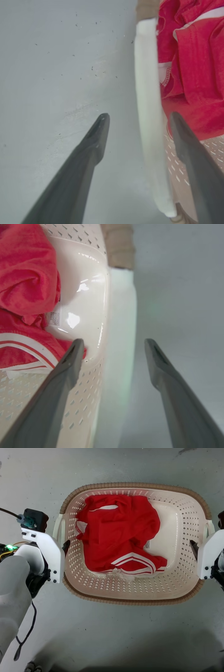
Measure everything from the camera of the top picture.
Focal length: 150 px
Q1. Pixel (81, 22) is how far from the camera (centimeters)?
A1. 24 centimeters

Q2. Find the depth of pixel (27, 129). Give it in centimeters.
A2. 30 centimeters

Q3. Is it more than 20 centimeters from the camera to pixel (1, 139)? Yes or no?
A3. yes

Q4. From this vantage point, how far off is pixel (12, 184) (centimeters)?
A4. 33 centimeters

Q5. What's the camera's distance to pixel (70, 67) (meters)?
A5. 0.26 meters

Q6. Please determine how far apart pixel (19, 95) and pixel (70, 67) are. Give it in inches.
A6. 4 inches

